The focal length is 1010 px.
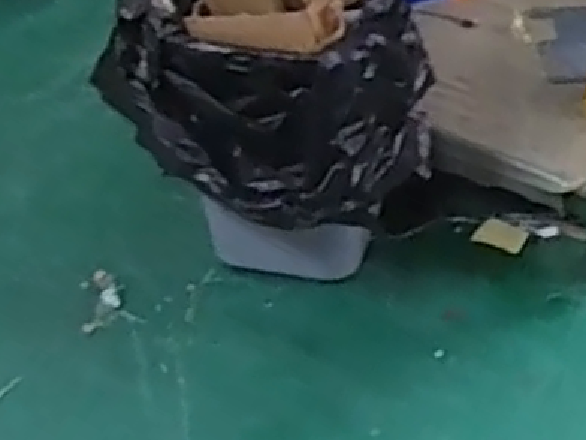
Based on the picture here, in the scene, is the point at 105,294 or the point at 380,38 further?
the point at 105,294

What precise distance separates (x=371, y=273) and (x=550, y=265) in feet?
0.836

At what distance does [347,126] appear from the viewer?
1.155 meters

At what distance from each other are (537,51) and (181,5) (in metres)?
0.602

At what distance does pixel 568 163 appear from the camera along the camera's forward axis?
1359 mm

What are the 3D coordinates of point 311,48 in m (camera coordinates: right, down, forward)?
(0.021, -0.196, 1.154)

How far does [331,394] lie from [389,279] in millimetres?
202

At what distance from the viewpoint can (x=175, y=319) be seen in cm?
137.8

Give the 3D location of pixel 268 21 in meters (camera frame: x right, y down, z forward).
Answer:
(-0.028, -0.223, 1.137)

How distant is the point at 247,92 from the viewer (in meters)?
1.192

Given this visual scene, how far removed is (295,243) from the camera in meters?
1.316

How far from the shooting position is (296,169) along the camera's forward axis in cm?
126.7

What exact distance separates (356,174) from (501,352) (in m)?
0.315

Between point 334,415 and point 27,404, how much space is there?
15.89 inches

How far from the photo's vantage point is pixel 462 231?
4.840 feet

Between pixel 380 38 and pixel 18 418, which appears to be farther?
pixel 18 418

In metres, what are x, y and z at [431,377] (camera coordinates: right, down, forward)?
(0.175, 0.199, 1.272)

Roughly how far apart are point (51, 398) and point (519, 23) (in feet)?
2.929

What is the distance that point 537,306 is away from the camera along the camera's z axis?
1.351 meters

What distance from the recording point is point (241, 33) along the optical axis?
114.2 centimetres
